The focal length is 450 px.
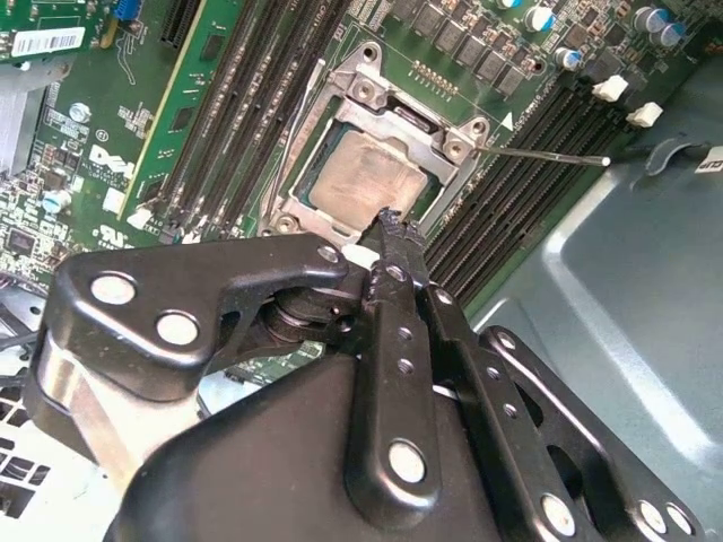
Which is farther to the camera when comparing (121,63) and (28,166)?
(28,166)

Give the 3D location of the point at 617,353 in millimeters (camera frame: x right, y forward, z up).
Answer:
(94, 161, -31)

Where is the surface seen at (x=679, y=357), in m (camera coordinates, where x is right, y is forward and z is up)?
(0.104, 0.143, -0.029)

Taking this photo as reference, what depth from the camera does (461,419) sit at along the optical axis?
85mm

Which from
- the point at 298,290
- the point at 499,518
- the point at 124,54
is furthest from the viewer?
the point at 124,54

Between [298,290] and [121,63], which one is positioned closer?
[298,290]

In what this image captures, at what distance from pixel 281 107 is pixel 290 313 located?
11.3cm

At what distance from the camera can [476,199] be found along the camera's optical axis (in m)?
0.209

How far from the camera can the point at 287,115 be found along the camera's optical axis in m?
0.189

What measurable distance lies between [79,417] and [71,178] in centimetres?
17.5

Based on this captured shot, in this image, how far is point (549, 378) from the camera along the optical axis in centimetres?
11.0

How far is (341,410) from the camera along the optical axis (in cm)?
7.4

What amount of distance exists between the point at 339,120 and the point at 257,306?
11.4 cm

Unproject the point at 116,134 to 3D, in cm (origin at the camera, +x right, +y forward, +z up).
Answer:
(-10.5, 19.3, 5.8)

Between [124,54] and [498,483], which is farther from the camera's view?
[124,54]

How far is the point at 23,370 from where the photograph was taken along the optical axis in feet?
0.872

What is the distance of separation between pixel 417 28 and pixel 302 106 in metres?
0.055

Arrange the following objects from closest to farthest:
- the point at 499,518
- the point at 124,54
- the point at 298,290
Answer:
1. the point at 499,518
2. the point at 298,290
3. the point at 124,54

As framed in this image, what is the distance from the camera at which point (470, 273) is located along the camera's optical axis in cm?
23.1

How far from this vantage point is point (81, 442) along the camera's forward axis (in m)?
0.072

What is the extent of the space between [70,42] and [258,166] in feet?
0.260

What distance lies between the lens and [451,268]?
0.228 meters
